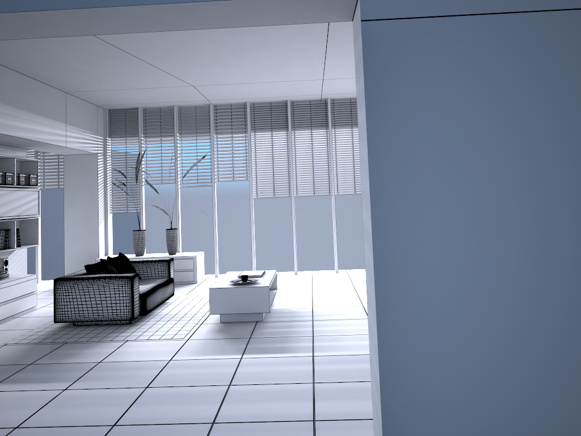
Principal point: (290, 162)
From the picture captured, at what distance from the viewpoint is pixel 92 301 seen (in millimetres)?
5427

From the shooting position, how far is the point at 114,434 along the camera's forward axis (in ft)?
9.52

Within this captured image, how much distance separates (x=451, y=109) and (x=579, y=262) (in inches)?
38.3

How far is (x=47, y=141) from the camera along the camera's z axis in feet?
23.0

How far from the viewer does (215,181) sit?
8832mm

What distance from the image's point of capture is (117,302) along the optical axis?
542cm

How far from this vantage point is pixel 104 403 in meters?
3.35

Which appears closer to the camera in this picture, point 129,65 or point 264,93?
point 129,65

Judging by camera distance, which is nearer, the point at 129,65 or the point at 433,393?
the point at 433,393

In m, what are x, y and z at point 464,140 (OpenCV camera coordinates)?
(0.88, -0.11, 2.52)

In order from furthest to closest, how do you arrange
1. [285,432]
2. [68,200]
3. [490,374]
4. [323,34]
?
[68,200] → [323,34] → [285,432] → [490,374]

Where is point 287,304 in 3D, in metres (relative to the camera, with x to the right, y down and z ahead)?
(-0.04, 1.77, 6.27)

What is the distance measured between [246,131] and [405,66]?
6.55m

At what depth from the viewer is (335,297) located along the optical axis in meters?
6.56

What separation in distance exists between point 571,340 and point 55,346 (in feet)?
14.5

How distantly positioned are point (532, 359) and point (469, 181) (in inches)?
35.7

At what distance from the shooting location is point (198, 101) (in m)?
8.67

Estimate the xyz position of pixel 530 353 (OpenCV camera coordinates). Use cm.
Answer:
(117, 93, 244)

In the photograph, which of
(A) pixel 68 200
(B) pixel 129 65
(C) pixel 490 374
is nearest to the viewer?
(C) pixel 490 374

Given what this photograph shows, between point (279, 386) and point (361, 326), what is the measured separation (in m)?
1.73

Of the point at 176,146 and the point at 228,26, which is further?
the point at 176,146

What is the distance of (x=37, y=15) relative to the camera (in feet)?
7.68

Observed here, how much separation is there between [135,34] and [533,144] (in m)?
4.02
